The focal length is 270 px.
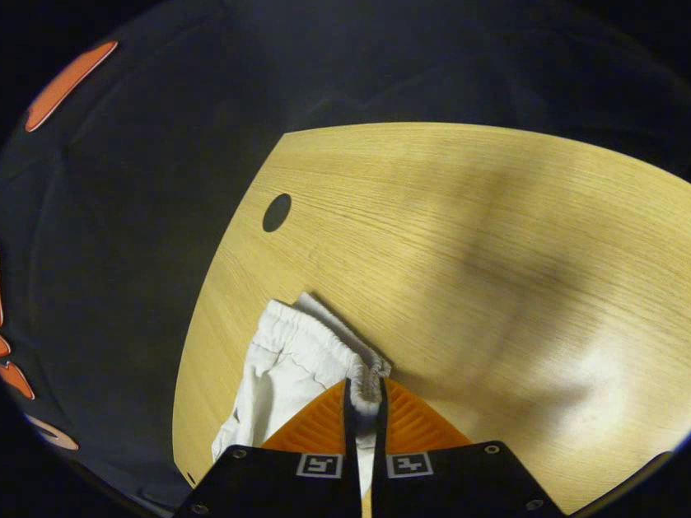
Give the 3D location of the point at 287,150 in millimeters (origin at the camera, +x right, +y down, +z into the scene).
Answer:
(-98, -203, 395)

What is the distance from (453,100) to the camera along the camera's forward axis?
40.9cm

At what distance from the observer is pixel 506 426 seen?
98mm

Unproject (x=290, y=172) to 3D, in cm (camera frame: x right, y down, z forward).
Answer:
(-7.9, -13.9, 35.1)

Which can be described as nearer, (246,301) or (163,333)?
(246,301)

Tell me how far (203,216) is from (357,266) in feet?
1.018

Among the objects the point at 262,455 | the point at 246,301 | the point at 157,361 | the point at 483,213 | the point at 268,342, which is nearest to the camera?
the point at 262,455

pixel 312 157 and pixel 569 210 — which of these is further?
pixel 312 157

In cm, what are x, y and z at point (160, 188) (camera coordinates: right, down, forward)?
(-27.3, -12.1, 30.5)

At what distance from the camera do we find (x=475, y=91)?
37.9 centimetres

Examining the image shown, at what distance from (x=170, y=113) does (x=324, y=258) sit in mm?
338

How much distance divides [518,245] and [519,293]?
34mm

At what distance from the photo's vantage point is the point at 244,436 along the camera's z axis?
0.604ft

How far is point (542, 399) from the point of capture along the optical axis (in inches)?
3.66

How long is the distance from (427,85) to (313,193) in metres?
0.372

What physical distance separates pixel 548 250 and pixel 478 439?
13.4cm

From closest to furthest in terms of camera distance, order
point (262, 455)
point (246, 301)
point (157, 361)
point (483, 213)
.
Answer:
1. point (262, 455)
2. point (483, 213)
3. point (246, 301)
4. point (157, 361)

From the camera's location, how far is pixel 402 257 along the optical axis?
0.187m

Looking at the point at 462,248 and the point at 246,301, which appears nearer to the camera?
the point at 462,248

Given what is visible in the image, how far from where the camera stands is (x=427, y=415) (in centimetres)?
9.3

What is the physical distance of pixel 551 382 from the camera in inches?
3.71

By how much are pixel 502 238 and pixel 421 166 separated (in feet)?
0.344

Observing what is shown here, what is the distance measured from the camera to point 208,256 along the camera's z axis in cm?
41.7
